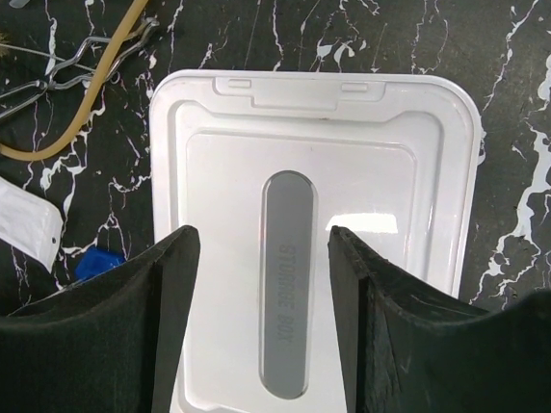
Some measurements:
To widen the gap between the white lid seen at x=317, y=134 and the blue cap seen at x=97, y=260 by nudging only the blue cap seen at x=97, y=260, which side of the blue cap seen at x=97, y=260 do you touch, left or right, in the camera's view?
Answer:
Right
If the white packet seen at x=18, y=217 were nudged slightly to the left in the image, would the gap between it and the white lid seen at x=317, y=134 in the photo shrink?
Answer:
No
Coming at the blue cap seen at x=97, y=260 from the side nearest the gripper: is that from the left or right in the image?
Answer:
Right
